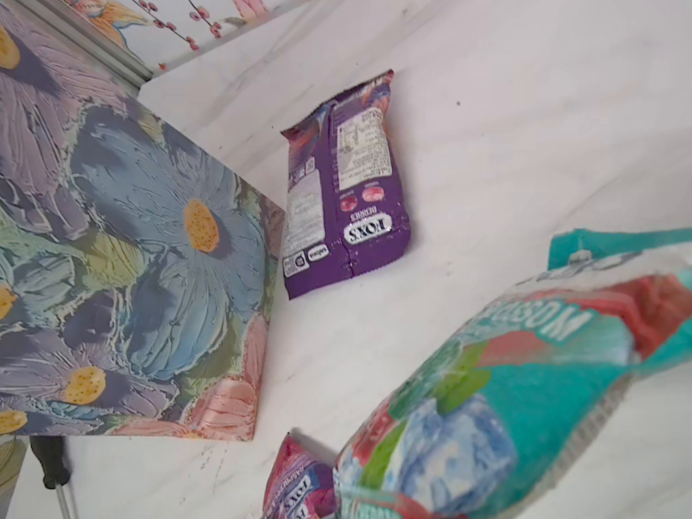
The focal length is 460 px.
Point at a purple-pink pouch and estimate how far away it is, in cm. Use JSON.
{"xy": [348, 217], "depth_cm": 37.0}
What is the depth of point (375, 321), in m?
0.357
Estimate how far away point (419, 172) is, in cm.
37.7
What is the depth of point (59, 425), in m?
0.347
